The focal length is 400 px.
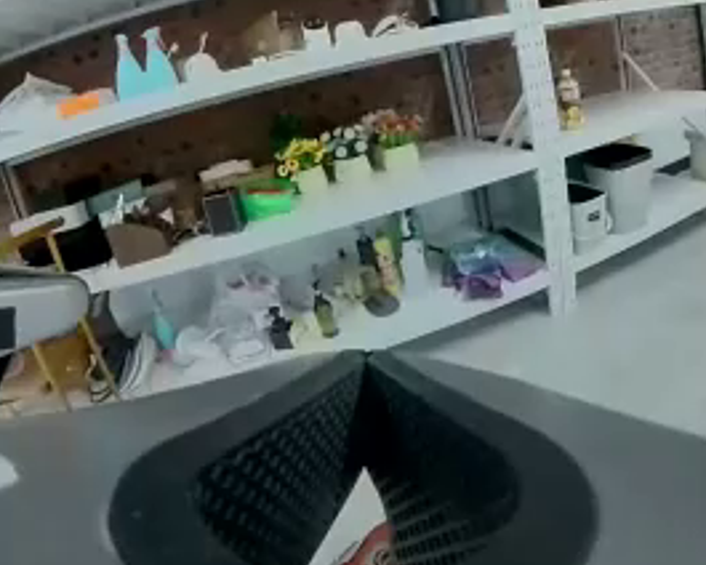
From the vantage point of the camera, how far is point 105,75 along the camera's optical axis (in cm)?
129.8

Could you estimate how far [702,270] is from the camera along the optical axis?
1.234m

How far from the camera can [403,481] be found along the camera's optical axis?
0.366 feet

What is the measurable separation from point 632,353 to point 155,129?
184.5 centimetres

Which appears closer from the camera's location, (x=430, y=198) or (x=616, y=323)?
(x=430, y=198)

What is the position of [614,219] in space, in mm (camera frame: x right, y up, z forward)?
(915, 178, 1251)

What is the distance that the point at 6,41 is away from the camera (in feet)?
3.316

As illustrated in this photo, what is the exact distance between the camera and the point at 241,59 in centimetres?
136.6

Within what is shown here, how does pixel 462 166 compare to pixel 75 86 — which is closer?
pixel 462 166

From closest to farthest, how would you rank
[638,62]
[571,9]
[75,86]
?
[571,9] → [75,86] → [638,62]

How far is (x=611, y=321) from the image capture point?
1215mm

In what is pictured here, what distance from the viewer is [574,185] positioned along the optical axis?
4.361 ft

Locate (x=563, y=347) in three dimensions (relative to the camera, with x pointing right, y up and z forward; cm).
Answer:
(64.8, -22.8, 119.9)

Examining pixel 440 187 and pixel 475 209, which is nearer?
pixel 440 187

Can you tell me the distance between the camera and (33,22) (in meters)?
0.937

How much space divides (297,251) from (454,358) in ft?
2.575

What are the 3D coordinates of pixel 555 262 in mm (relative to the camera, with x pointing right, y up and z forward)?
(659, 42, 1241)

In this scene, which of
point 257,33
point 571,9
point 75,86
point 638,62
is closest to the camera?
point 571,9

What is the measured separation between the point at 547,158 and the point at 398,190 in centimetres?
46.9

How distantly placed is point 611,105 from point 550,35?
47.1 cm

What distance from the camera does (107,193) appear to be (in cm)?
126.3

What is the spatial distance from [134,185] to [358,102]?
910 mm

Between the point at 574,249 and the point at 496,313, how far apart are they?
1.181 feet
